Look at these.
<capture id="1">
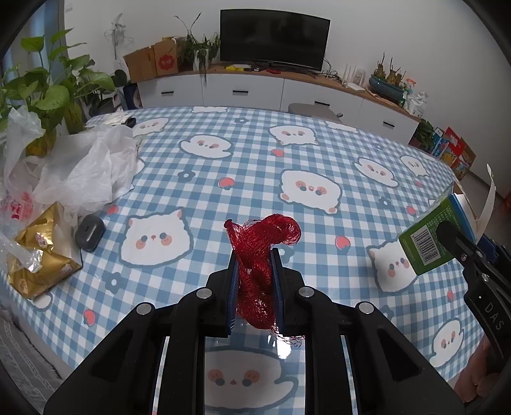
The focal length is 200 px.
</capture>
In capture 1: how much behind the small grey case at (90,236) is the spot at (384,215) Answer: 76 millimetres
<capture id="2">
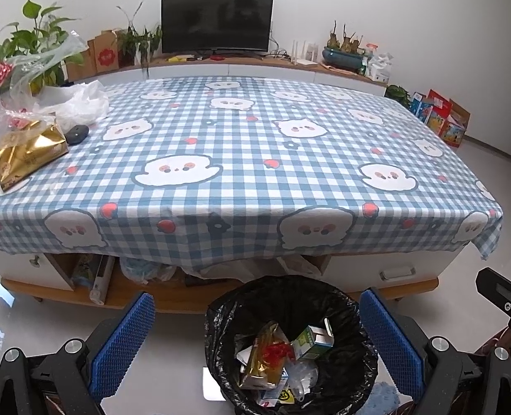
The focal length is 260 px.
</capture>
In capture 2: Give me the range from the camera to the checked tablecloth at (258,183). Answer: 340 millimetres
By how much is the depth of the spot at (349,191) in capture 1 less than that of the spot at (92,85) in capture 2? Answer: 187 millimetres
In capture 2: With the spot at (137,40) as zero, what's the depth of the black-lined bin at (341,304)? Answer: -836 millimetres
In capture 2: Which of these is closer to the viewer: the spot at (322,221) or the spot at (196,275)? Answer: the spot at (322,221)
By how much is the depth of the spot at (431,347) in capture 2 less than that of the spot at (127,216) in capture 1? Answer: 189 millimetres
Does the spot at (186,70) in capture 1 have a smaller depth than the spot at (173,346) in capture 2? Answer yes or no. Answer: no
